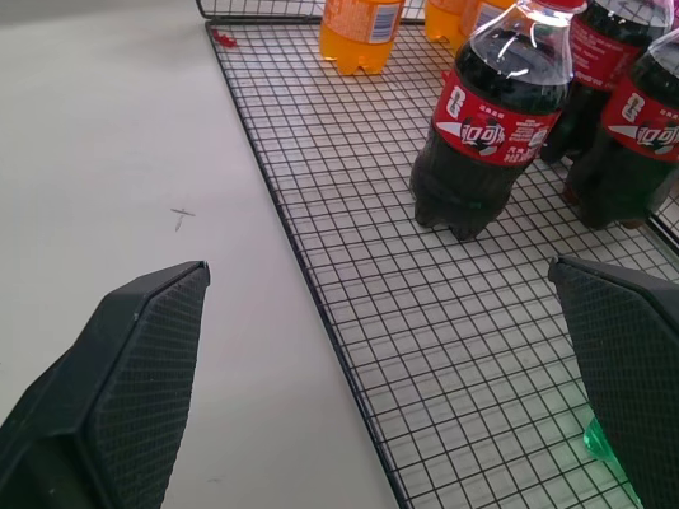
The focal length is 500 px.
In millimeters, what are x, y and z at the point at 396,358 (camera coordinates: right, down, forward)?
(29, 52, 255)

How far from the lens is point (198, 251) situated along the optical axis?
0.27 metres

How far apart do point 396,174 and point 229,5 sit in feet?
0.82

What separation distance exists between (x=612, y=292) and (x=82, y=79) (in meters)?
0.37

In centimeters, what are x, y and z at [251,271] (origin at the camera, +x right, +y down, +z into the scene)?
(-4.7, 0.9, 26.9)

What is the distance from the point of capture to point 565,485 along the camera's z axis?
0.23 m

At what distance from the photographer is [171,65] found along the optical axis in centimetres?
37.8

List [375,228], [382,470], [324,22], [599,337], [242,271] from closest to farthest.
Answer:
[599,337] → [382,470] → [242,271] → [375,228] → [324,22]

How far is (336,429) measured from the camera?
0.22 m

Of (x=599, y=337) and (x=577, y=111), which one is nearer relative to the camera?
(x=599, y=337)

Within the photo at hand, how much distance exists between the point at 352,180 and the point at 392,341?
0.12m

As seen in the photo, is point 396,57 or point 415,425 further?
point 396,57

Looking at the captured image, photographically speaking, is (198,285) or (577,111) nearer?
(198,285)

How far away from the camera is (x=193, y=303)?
0.10 metres

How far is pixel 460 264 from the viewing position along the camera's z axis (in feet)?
1.00

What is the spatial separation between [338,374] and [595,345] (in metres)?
0.17

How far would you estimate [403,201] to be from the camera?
332 millimetres

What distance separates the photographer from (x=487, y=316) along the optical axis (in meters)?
0.28

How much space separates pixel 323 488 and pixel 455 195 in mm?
170

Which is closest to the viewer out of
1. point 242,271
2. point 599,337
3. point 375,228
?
point 599,337

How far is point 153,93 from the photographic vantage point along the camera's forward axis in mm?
351

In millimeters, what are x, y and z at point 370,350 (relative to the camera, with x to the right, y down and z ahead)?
(16, 48, 254)

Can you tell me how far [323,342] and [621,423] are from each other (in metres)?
0.18
